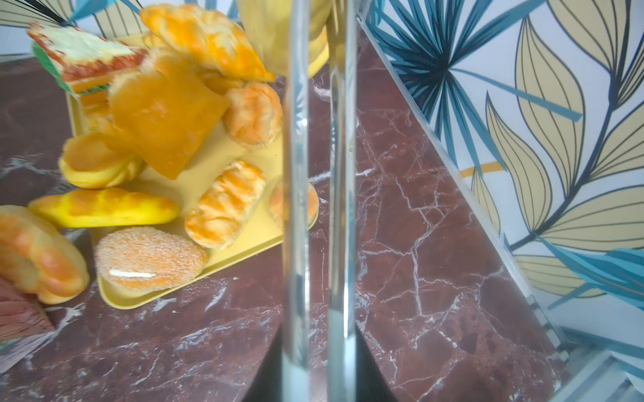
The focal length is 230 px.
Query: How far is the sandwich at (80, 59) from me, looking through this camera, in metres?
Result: 0.276
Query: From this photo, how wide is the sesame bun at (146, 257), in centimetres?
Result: 6.7
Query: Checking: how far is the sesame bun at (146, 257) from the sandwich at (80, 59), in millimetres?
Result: 247
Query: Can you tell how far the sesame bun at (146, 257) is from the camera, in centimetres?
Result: 23.4
